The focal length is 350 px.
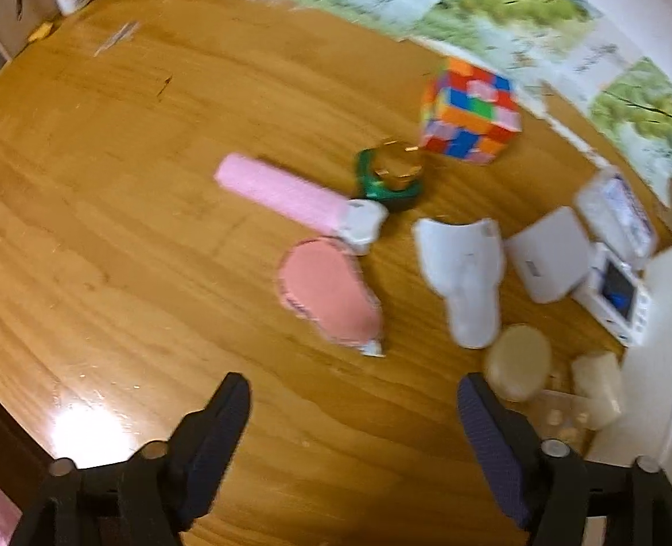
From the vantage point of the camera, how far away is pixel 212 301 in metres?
0.20

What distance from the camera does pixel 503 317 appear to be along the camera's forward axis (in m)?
0.22

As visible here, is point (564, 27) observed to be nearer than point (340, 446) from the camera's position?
No

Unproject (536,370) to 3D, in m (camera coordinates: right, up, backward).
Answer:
(0.133, -0.064, -0.202)

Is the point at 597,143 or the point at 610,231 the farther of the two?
the point at 597,143

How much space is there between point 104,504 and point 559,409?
24.3cm

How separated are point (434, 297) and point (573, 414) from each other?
130mm

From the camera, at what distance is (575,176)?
0.26 meters

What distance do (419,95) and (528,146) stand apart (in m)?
0.10

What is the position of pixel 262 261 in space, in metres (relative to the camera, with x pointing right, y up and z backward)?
(-0.044, 0.007, -0.210)

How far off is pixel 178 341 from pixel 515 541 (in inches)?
11.14

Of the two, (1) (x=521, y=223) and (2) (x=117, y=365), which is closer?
(2) (x=117, y=365)

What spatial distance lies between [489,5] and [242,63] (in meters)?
0.26

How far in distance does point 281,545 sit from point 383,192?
0.23 meters

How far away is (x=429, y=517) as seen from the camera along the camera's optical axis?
0.19 metres

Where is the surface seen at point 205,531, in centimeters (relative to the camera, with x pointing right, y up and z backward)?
(-8.6, -16.4, -17.1)

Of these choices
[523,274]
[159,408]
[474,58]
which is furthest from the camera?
[474,58]

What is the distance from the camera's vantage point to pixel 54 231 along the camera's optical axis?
19.7 centimetres

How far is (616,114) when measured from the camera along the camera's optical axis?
0.28m

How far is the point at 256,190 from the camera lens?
19.9 cm

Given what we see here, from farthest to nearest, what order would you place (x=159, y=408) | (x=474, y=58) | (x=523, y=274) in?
(x=474, y=58) > (x=523, y=274) > (x=159, y=408)

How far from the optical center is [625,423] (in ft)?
0.58

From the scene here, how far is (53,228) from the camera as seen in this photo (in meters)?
0.20
